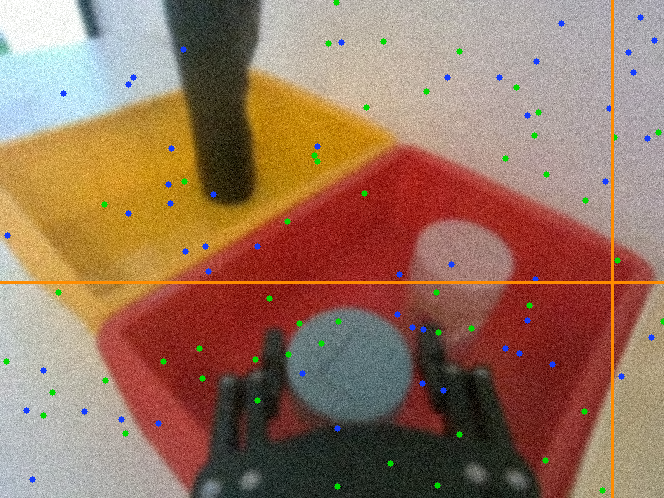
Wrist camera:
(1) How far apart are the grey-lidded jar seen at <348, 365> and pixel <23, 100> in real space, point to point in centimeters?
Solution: Around 52.0 cm.
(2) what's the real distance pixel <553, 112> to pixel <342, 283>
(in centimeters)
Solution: Around 18.0 cm.
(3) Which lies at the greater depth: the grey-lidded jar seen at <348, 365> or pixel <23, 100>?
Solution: Pixel <23, 100>.
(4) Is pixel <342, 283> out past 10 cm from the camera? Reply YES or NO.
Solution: YES.
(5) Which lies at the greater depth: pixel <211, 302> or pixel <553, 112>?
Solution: Pixel <553, 112>.
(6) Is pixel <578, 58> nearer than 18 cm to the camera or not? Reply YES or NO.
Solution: NO.
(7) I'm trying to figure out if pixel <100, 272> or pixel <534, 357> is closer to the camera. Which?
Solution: Pixel <534, 357>.
